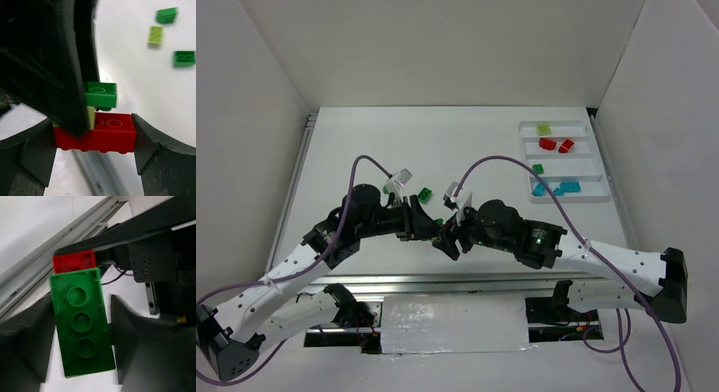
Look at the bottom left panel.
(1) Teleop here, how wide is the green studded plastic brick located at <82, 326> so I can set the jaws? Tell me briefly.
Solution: I'd estimate 0.030 m.
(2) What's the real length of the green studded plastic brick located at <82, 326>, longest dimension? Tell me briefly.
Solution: About 0.064 m, I think.
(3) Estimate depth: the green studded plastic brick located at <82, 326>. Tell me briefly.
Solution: Looks like 0.124 m.
